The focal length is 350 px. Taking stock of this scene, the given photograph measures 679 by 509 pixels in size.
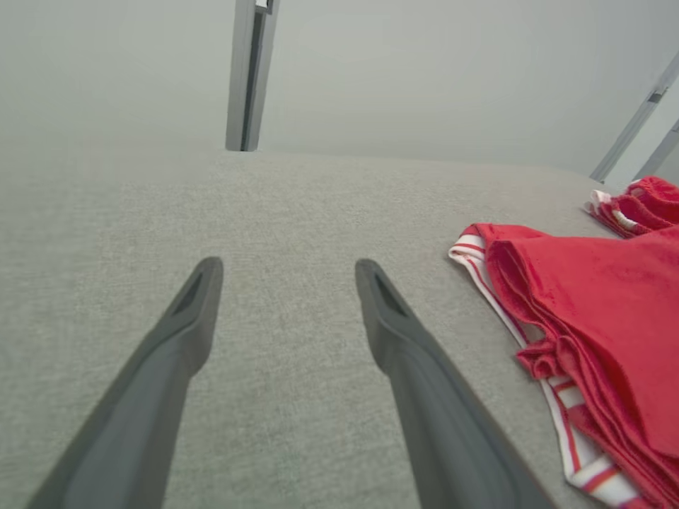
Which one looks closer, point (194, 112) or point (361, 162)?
point (361, 162)

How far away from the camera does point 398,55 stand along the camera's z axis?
64.1 cm

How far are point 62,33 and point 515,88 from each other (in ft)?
2.801

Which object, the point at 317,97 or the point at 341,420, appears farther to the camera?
the point at 317,97

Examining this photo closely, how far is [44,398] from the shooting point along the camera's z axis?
119 millimetres

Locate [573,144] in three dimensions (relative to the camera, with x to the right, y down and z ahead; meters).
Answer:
(0.614, -0.291, 0.961)

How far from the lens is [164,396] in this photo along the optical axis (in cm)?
6.2

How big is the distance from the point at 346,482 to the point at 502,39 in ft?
2.707

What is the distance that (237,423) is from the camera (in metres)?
0.133

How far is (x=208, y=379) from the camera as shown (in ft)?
0.468

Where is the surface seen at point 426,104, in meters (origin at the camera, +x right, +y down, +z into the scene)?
(0.180, -0.311, 0.731)

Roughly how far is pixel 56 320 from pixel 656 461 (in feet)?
0.868

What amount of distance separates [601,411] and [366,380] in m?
0.109

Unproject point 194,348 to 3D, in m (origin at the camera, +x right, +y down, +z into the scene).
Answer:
(-0.033, 0.022, 0.076)

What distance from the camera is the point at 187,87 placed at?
1.752 ft

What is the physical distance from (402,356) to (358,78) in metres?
0.667

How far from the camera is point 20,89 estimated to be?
438 millimetres

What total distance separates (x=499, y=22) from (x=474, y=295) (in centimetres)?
67.9

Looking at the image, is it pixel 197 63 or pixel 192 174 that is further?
pixel 197 63

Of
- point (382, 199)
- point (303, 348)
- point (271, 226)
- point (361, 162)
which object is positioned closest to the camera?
point (303, 348)

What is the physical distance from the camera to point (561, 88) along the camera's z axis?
828 mm

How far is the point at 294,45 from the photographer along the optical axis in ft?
1.857

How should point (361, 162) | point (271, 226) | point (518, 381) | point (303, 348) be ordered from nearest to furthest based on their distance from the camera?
point (303, 348)
point (518, 381)
point (271, 226)
point (361, 162)
